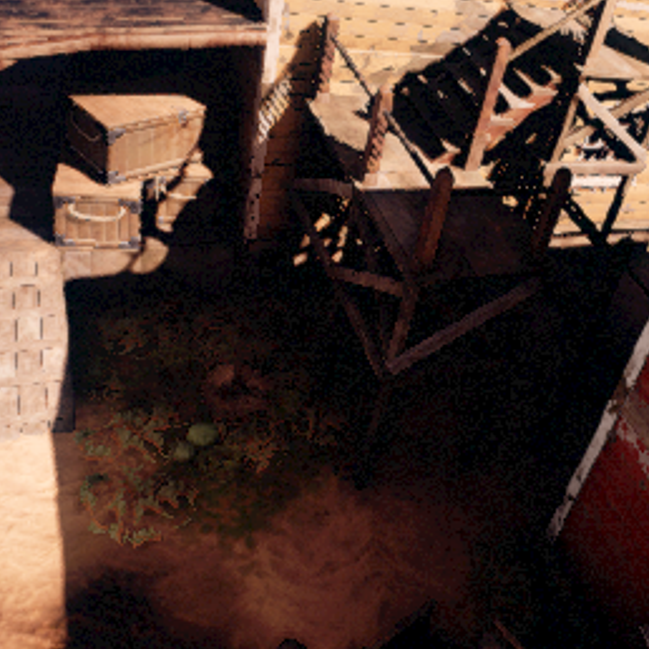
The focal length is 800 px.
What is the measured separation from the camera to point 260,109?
1062 centimetres

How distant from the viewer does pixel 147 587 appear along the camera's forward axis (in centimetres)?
909

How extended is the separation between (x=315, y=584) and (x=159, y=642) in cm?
160

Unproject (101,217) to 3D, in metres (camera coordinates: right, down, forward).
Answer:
(-2.69, -1.42, 11.16)

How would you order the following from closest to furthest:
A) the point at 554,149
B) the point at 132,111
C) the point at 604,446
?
1. the point at 604,446
2. the point at 554,149
3. the point at 132,111

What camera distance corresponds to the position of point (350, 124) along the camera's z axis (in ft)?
33.3

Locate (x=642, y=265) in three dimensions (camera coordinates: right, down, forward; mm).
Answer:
(6198, -1143, 14681)

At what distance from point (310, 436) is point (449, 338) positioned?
9.23 ft

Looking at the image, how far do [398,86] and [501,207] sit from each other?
9.18ft

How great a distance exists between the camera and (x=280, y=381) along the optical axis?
37.2ft

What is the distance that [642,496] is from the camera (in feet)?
23.0

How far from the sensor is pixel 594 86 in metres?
11.8

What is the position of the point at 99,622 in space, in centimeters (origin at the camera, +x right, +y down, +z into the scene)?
(-202, 283, 878)

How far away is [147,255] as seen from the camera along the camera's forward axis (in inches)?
463

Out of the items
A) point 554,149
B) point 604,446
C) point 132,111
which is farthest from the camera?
point 132,111

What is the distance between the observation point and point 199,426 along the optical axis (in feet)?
34.0

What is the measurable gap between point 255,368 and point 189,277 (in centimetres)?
173

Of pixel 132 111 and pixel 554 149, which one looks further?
pixel 132 111

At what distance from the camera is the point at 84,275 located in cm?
1172

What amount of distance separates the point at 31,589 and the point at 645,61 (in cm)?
914

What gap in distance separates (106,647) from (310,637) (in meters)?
1.89
